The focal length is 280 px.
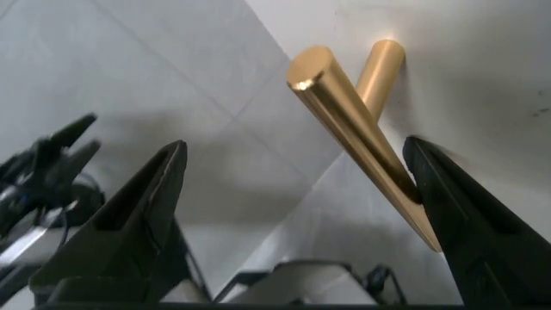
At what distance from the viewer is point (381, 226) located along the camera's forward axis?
0.735 meters

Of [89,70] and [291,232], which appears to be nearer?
[89,70]

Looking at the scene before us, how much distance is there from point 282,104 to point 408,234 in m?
0.437

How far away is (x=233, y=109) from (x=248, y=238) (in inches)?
18.37

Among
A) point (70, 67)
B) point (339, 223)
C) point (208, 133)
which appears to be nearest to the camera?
point (70, 67)

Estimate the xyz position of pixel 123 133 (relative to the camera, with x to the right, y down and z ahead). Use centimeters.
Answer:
(-30.6, -4.3, 56.8)

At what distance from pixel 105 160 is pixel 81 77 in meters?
0.177

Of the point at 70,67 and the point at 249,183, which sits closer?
the point at 70,67

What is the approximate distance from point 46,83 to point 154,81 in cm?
18.0

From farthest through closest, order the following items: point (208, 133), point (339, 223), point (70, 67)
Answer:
point (339, 223), point (208, 133), point (70, 67)

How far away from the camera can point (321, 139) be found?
791mm

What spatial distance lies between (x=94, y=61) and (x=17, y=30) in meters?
0.125

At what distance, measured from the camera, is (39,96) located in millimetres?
505

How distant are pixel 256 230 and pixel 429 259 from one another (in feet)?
1.604

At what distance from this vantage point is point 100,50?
0.476m

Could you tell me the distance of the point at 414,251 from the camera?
65.9 centimetres

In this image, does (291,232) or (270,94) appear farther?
(291,232)

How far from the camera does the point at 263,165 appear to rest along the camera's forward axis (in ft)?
2.499

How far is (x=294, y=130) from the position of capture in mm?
734

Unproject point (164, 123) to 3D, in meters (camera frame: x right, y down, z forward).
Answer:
(-0.232, -0.064, 0.589)

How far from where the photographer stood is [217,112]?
620 mm

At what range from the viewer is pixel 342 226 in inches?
31.60

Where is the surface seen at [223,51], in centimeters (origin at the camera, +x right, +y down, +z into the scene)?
(-10.1, -20.0, 55.0)
